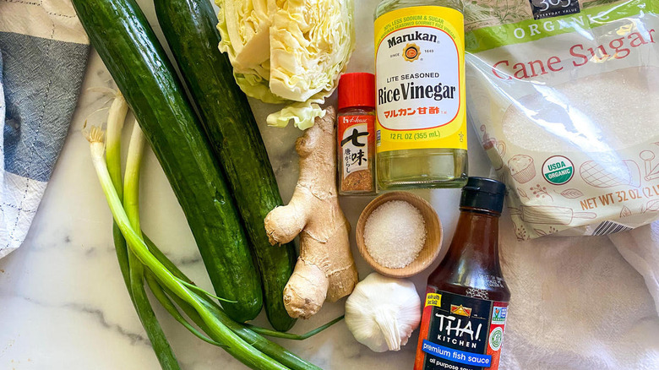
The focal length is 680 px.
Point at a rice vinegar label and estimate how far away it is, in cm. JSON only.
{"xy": [419, 78], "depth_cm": 45.1}
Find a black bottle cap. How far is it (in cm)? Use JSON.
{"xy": [483, 194], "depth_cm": 45.8}
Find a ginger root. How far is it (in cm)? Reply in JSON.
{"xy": [316, 225], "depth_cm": 48.3}
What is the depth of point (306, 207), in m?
0.475
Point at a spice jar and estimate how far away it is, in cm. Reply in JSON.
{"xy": [356, 134], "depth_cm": 48.7}
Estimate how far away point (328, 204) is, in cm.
49.0
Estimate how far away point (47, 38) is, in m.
0.521
